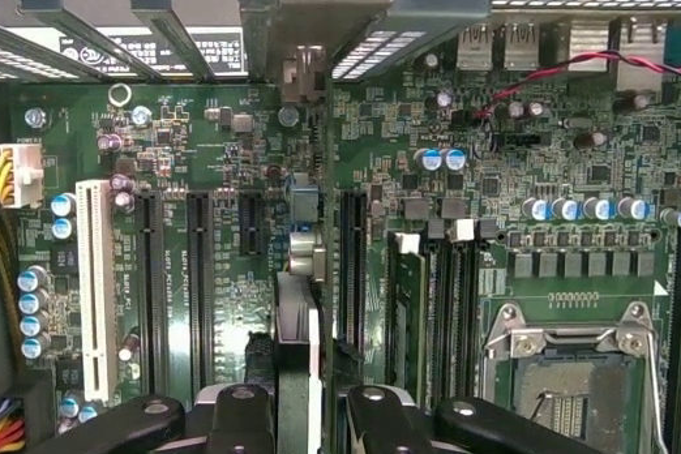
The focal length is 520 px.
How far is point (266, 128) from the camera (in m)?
0.206
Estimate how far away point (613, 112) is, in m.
0.209
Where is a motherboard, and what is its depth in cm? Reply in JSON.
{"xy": [479, 245], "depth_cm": 20.0}
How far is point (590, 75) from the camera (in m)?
0.185
